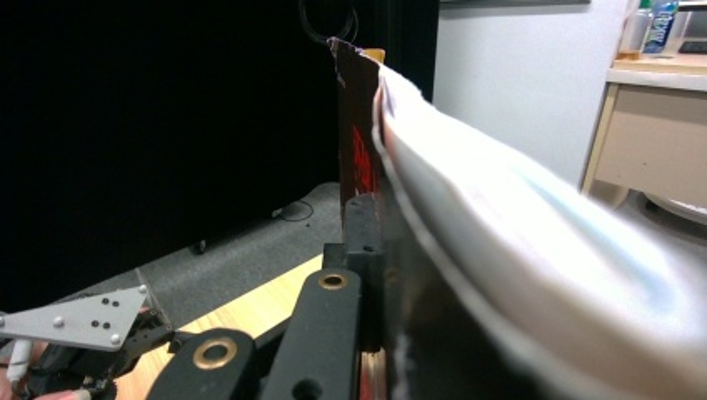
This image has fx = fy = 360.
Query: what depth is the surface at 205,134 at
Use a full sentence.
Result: From the viewpoint of this photo, the surface at 205,134 is 1.323 m away.
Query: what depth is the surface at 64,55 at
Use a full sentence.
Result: From the viewpoint of this photo, the surface at 64,55 is 0.971 m away.
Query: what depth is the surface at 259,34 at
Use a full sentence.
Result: From the viewpoint of this photo, the surface at 259,34 is 1.275 m away.
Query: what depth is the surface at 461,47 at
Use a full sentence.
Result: From the viewpoint of this photo, the surface at 461,47 is 1.529 m away.
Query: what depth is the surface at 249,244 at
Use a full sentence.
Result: From the viewpoint of this photo, the surface at 249,244 is 1.710 m away.
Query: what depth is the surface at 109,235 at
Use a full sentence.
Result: From the viewpoint of this photo, the surface at 109,235 is 1.268 m away.
